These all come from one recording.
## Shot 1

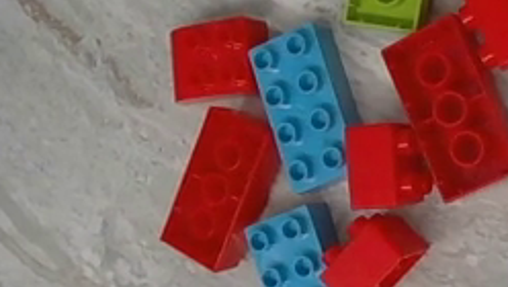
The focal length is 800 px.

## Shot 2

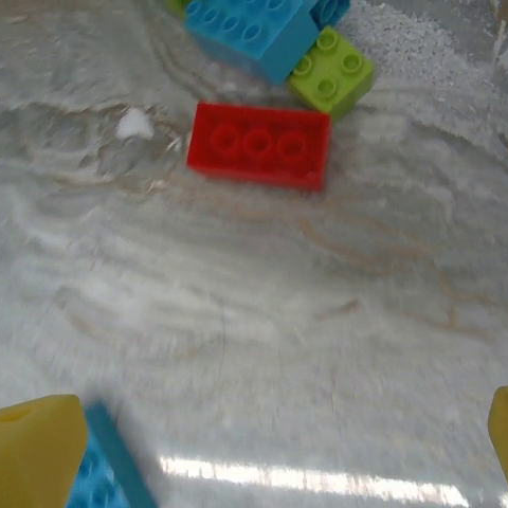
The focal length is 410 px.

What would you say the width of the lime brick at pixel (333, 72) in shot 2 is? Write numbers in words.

Three centimetres.

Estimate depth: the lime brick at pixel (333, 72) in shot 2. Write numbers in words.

Nineteen centimetres.

